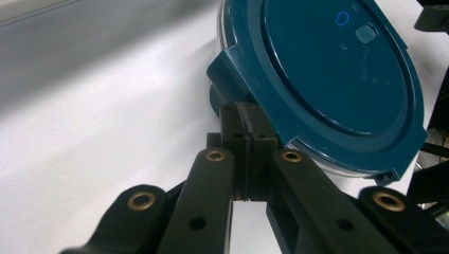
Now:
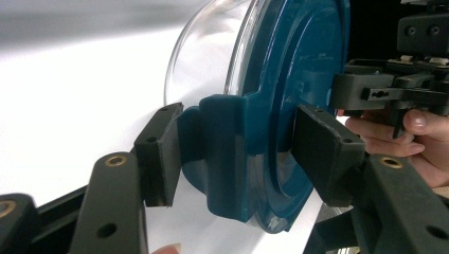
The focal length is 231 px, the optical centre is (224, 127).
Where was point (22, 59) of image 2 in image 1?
[109, 68]
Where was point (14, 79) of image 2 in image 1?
[108, 89]
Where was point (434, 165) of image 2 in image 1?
out of view
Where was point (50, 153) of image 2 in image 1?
[152, 153]
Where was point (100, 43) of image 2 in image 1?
[165, 34]
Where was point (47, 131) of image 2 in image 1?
[145, 133]
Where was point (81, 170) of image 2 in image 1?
[179, 164]
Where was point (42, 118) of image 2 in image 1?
[138, 121]
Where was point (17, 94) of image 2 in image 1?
[114, 103]
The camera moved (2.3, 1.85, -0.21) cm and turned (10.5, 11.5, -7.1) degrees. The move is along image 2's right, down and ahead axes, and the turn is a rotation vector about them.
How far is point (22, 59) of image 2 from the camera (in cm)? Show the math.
In image 1: (109, 68)
Lens distortion: small
With the camera's turn undone = (109, 68) rotated by (-10.5, -11.5, 7.1) degrees = (57, 89)
Shift in x = 57 - 22 = 35 px
Pixels from centre = 57 - 224 = -167 px
Depth = (focal length · move right - pixels from centre · move ahead) / shift = (231 · 2.3 - (-167) · (-0.21)) / 35 = (531.3 - 35.07) / 35 = 496.23 / 35 = 14.2 cm
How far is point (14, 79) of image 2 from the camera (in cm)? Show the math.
In image 1: (108, 89)
Lens distortion: small
With the camera's turn undone = (108, 89) rotated by (-10.5, -11.5, 7.1) degrees = (50, 111)
Shift in x = 50 - 14 = 36 px
Pixels from centre = 50 - 224 = -174 px
Depth = (focal length · move right - pixels from centre · move ahead) / shift = (231 · 2.3 - (-174) · (-0.21)) / 36 = (531.3 - 36.54) / 36 = 494.76 / 36 = 13.7 cm
